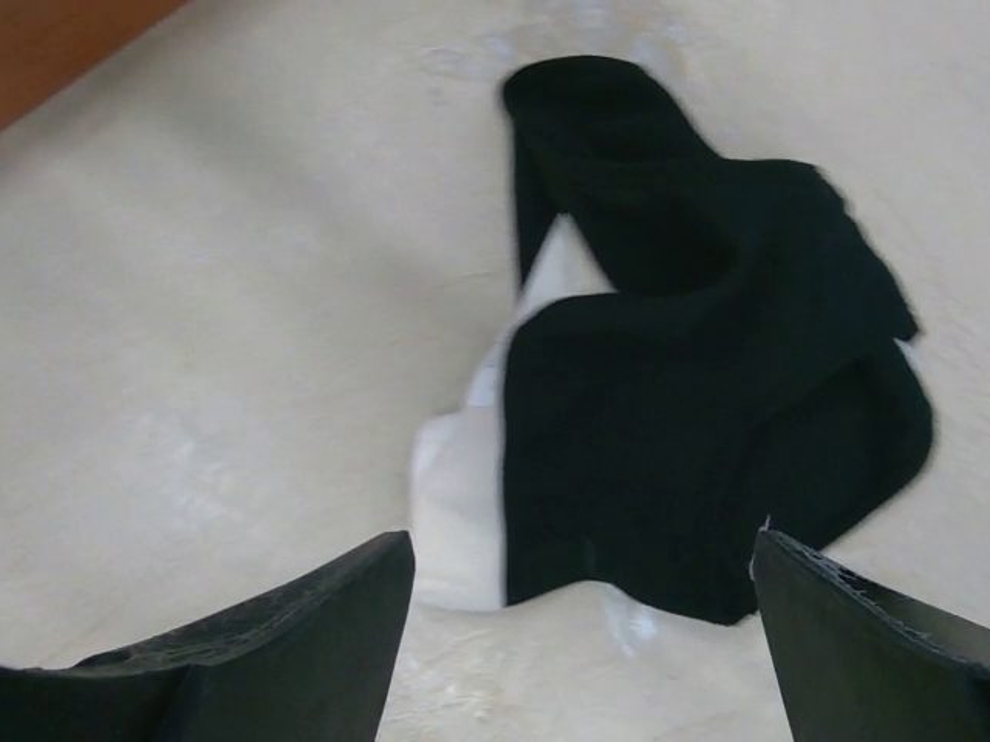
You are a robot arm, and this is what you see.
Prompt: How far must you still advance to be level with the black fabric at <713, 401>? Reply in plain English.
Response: 0.113 meters more.

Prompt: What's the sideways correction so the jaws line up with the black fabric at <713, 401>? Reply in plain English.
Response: It's 0.053 meters right.

